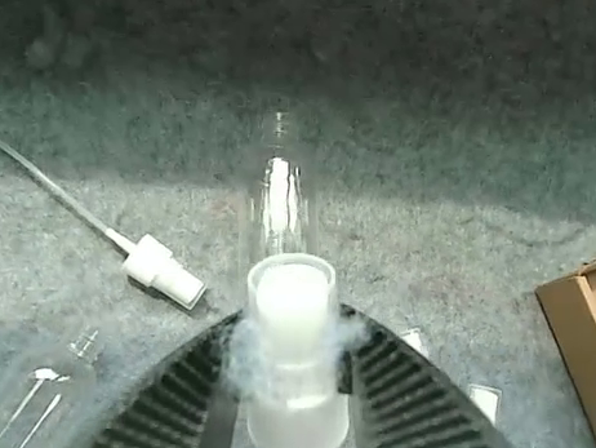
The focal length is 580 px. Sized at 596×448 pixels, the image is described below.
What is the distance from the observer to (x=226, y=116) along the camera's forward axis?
344 mm

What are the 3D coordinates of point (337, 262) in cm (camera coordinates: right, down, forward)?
(2.3, 2.2, 33.5)

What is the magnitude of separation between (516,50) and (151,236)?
269 mm

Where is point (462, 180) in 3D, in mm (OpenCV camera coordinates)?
(102, -27, 366)

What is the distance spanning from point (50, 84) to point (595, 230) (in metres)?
0.341

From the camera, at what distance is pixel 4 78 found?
1.060 feet

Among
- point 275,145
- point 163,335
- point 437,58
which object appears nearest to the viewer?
point 163,335

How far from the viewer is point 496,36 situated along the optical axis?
39.6cm

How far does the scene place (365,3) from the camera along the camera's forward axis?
0.383m

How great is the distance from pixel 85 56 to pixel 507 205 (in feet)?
0.880

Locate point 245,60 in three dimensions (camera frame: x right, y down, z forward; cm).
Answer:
(-3.2, -9.9, 35.6)

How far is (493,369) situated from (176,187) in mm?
210

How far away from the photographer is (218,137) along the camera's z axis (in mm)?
340

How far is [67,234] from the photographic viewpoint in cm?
30.8

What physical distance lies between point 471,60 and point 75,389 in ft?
1.021

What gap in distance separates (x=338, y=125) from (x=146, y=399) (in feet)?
0.906

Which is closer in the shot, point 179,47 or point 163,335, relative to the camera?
point 163,335

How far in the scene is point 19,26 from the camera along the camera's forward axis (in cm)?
33.2

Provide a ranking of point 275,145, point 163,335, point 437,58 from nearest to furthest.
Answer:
point 163,335 < point 275,145 < point 437,58

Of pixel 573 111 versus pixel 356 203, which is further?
pixel 573 111

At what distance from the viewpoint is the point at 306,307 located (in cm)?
11.9

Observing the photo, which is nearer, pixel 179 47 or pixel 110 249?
pixel 110 249

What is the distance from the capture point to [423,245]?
349mm
